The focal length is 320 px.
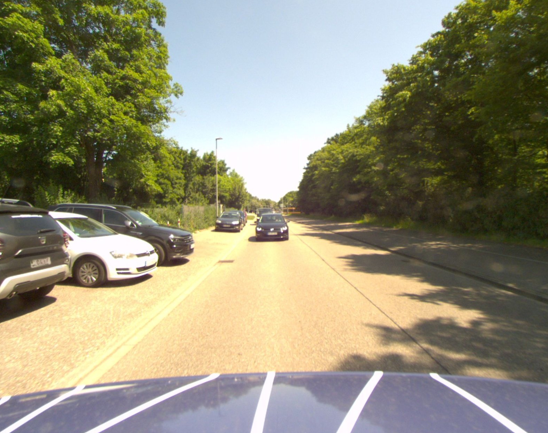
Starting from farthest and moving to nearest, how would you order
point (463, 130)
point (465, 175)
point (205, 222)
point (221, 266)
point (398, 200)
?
point (398, 200) → point (205, 222) → point (465, 175) → point (463, 130) → point (221, 266)

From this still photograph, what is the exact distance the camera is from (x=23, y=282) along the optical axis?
4.24 m

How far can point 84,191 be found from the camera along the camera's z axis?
1906cm

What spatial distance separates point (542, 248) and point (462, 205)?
5.50m

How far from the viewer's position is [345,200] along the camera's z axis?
137ft

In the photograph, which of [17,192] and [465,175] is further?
[17,192]

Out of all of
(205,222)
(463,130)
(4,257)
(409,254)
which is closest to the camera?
(4,257)

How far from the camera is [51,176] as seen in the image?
17042 millimetres

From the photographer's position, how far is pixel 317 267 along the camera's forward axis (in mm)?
8933

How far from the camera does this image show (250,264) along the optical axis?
10279 millimetres

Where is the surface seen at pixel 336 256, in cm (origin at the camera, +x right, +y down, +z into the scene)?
(225, 140, 1137)

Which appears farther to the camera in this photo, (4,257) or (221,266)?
(221,266)

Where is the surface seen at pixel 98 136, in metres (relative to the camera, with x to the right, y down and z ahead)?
(-7.78, -3.53, 14.03)

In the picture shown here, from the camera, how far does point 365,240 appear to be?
1644cm

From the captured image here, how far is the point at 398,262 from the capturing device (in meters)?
10.5

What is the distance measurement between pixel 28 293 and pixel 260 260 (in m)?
7.29

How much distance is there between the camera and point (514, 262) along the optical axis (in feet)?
29.3

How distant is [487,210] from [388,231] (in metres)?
6.28

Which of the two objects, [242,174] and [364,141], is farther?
[242,174]

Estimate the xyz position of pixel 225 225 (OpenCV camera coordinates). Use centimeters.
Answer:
(-343, 66, 2236)

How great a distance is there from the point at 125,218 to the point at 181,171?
53645 mm

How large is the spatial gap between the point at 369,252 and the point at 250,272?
18.6ft

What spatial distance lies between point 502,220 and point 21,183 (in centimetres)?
2567
